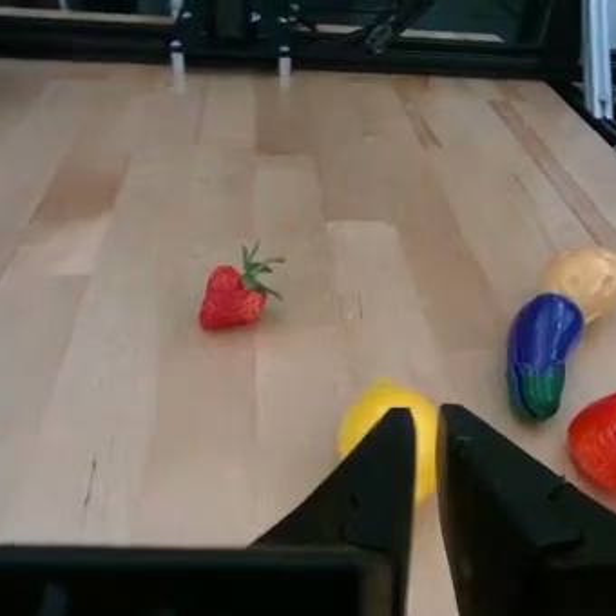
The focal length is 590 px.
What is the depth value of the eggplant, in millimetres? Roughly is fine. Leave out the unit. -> 290
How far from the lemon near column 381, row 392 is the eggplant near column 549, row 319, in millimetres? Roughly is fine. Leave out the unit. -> 104
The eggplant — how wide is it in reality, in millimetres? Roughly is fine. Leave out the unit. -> 27
